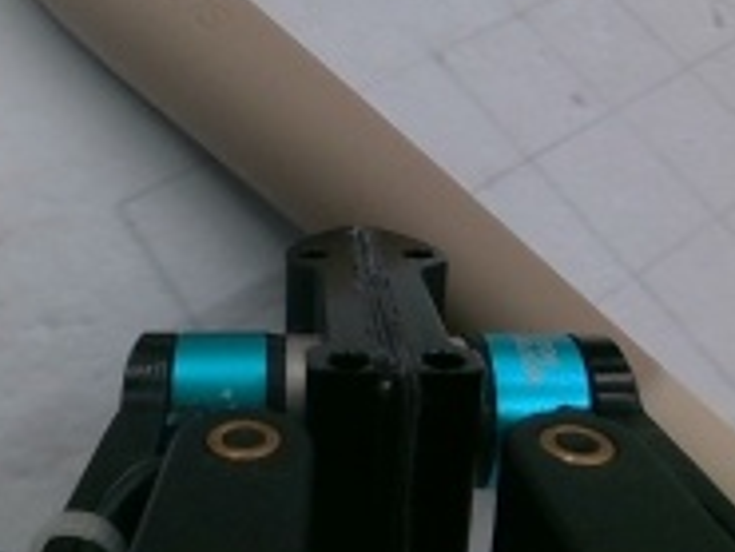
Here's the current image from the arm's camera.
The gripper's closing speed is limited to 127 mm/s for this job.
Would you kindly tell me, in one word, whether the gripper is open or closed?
Closed
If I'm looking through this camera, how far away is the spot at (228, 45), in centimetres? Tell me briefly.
Looks like 11.1 centimeters.
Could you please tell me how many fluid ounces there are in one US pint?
There are 16 US fluid ounces in one US pint.
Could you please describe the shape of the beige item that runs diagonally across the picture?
A long, straight strip
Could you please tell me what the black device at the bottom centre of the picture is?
A robot gripper
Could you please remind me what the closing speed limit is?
127 mm/s
